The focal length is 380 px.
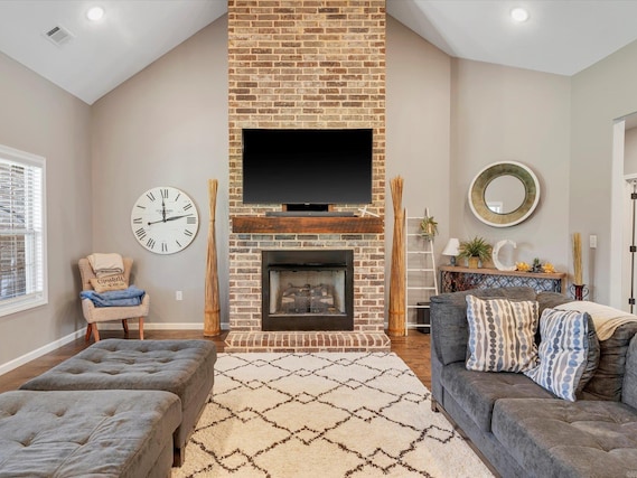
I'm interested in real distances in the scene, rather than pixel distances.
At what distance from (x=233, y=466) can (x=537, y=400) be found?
149cm

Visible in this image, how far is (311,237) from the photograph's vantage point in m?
4.12

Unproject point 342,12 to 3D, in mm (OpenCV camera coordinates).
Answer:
(245, -2387, 4029)

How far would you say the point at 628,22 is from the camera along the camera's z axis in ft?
11.1

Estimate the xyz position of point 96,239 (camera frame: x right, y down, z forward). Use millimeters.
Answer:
(-2769, -1, 4642)

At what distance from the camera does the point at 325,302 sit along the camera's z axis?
420 cm

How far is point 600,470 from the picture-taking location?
1.23 m

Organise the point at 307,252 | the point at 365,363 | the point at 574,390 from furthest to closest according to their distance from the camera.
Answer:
the point at 307,252, the point at 365,363, the point at 574,390

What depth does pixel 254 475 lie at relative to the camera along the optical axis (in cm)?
184

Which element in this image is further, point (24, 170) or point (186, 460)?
point (24, 170)

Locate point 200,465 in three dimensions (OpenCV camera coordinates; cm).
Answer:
(-60, 115, 191)

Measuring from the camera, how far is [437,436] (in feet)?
7.33

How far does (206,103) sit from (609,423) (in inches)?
185

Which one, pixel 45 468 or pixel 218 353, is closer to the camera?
pixel 45 468

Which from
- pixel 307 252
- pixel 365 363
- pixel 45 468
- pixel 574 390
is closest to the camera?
pixel 45 468

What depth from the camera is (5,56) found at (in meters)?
3.24

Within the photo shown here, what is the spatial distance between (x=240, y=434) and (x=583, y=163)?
4385 millimetres

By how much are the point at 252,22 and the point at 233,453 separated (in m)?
3.97

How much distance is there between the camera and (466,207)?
480 cm

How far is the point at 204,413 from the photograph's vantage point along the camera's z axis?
8.04 ft

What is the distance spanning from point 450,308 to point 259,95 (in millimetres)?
2963

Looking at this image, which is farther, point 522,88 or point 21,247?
point 522,88

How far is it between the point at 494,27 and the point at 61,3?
4089mm
